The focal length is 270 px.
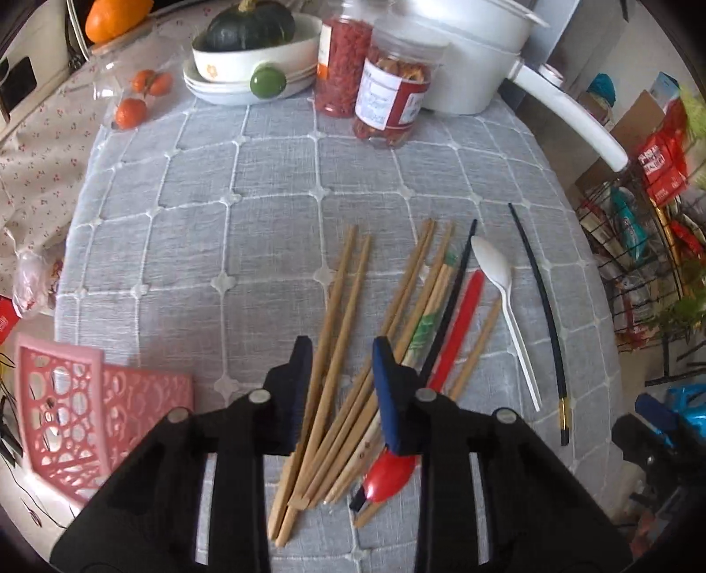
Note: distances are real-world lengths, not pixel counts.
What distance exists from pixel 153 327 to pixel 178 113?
240 millimetres

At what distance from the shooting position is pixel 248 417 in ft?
0.22

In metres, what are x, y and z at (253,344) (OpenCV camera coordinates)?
(-0.055, 0.042, 0.161)

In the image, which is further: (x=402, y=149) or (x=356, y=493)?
(x=402, y=149)

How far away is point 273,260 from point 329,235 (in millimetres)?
44

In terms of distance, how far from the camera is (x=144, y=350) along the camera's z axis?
0.484 feet

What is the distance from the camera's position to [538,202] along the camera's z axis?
235 millimetres

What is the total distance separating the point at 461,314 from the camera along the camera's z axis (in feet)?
0.60

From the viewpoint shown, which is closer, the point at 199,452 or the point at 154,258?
the point at 199,452

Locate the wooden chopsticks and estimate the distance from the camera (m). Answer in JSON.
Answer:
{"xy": [348, 314], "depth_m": 0.172}

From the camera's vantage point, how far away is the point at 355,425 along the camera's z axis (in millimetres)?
146

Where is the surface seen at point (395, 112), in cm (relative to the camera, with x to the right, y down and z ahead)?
(4.4, -13.4, 18.8)

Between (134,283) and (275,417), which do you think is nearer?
(275,417)

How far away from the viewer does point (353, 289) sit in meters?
0.18

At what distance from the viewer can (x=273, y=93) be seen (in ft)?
0.58

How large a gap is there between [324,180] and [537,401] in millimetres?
256

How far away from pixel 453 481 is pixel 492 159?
304 millimetres

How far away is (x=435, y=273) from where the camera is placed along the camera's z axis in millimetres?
189
